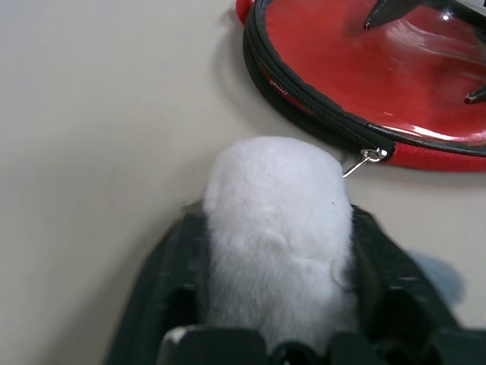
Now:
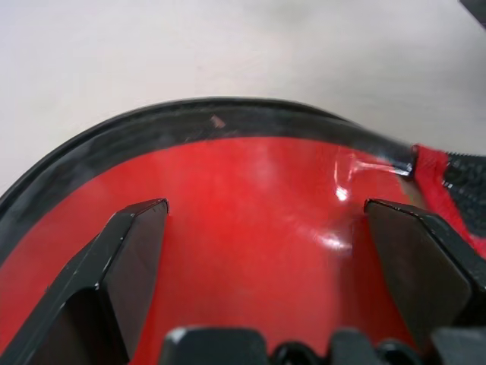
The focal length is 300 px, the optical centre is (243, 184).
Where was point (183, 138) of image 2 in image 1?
out of view
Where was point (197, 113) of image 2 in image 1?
out of view
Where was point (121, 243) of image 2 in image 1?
on the gripper
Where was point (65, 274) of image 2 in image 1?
on the gripper
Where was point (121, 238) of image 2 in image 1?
on the gripper
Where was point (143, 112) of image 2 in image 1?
out of view
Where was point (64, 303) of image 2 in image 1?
on the gripper
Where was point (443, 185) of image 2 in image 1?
out of view
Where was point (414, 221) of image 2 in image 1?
on the gripper
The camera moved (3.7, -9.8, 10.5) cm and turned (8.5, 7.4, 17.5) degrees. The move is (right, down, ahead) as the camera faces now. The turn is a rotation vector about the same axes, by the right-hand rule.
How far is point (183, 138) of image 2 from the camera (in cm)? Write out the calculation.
Same point in image 1: out of view, so can't triangulate
Estimated depth ≈ 12.6 cm
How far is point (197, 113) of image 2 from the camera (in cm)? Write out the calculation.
Same point in image 1: out of view, so can't triangulate
Estimated depth ≈ 13.0 cm
